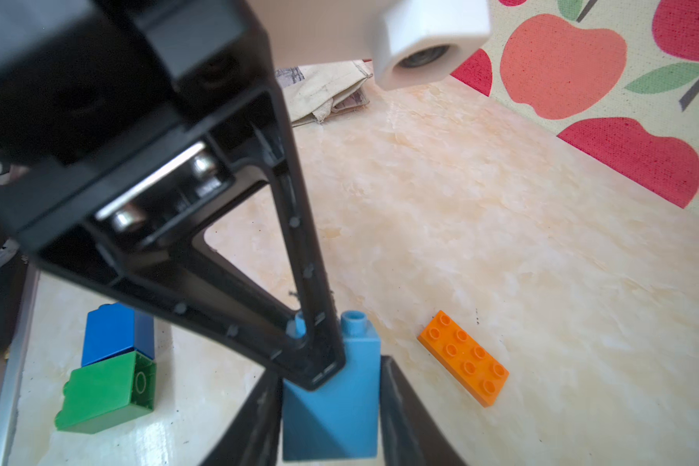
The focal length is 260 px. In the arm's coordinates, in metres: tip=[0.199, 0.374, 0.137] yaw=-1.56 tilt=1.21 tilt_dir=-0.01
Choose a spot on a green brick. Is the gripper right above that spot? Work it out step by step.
Green brick: pixel (107, 387)
Going straight down, the gripper lands at: (329, 373)
Error right in the image ≈ -0.138 m
Error up in the image ≈ 0.012 m, ignoring height (the point only appears below the landing spot because of the viewpoint)
Image right, in the arm's axes = (cos(yaw), sin(yaw)) = (cos(-1.56), sin(-1.56)) = (0.011, -1.000)
Image up, in the arm's axes = (-sin(yaw), cos(yaw)) = (1.000, 0.011)
Move = error right × image right + error up × image up = -0.138 × (0.011, -1.000) + 0.012 × (1.000, 0.011) = (0.010, 0.138) m
Target = tip + move = (0.199, 0.374) + (0.010, 0.138) = (0.209, 0.512) m
Distance to move = √(0.010² + 0.138²) = 0.138 m
Lined up (within 0.02 m)? 0.138 ≥ 0.02, so no
